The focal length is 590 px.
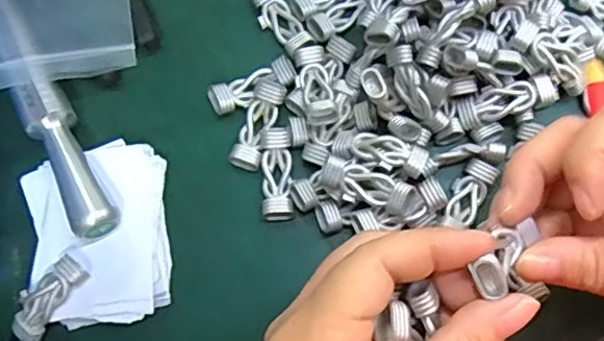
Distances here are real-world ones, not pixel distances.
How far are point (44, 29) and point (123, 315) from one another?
15.1cm

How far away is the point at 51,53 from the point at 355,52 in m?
0.152

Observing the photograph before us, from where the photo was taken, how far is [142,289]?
11.27 inches

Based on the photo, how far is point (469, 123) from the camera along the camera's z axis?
0.935 ft

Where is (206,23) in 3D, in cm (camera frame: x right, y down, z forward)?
(-5.2, -8.0, 33.2)

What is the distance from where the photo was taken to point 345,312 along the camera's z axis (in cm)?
17.8

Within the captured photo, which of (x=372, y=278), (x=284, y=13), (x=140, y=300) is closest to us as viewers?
(x=372, y=278)

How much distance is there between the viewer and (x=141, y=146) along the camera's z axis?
0.306m

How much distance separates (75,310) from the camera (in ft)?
0.948

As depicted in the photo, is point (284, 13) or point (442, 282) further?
point (284, 13)

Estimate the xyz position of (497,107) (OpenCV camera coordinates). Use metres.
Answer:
(0.095, -0.030, 0.282)

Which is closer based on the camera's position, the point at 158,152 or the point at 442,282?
the point at 442,282

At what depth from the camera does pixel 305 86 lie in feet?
0.985

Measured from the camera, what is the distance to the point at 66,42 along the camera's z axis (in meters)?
0.311

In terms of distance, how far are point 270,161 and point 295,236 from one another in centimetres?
3.9

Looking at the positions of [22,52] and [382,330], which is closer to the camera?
[382,330]

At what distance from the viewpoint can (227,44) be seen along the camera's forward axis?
327 millimetres

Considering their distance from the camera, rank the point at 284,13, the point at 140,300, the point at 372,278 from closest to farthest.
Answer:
the point at 372,278 → the point at 140,300 → the point at 284,13

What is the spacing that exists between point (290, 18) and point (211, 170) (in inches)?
3.55

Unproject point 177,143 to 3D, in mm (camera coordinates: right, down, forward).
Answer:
(-63, -14, 311)

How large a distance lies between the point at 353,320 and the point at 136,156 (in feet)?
0.546

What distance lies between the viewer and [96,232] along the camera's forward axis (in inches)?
11.22
